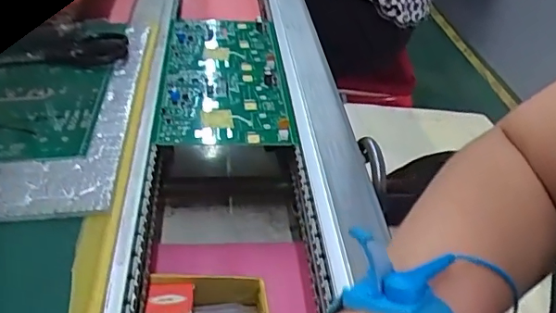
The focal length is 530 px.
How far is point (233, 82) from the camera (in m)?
0.554
